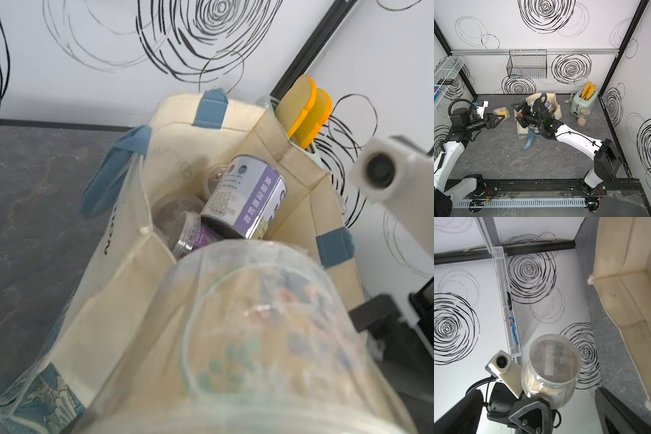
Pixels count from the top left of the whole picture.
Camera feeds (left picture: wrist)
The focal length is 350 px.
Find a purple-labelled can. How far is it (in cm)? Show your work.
Position in the image: (245, 197)
Edges: (217, 185), (274, 217)
Apparent size = √((274 − 217)² + (217 − 185)²) = 65 px
Physical size ≈ 7.0 cm
Distance = focal length × physical size / apparent size = 350 × 7.0 / 65 = 37.7 cm
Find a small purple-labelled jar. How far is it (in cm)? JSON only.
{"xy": [191, 235], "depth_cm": 35.0}
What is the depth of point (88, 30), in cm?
51.3
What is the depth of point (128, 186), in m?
0.23
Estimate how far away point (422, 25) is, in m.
0.73
